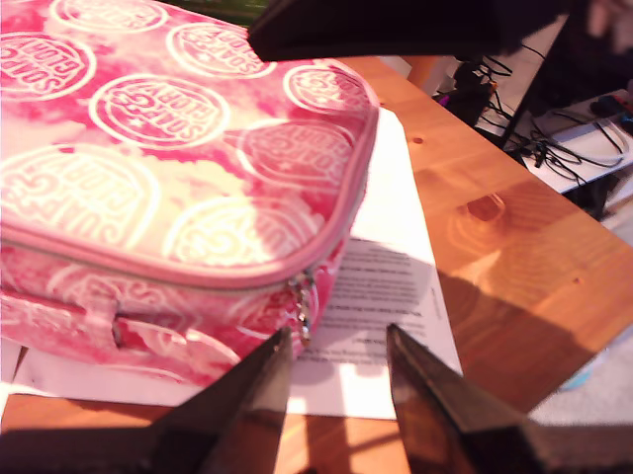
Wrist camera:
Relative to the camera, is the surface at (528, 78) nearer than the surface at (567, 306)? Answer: No
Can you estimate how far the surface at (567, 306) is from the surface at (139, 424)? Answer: About 259 mm
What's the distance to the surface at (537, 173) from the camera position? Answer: About 1081 mm
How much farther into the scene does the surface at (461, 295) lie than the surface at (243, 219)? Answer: About 124 mm
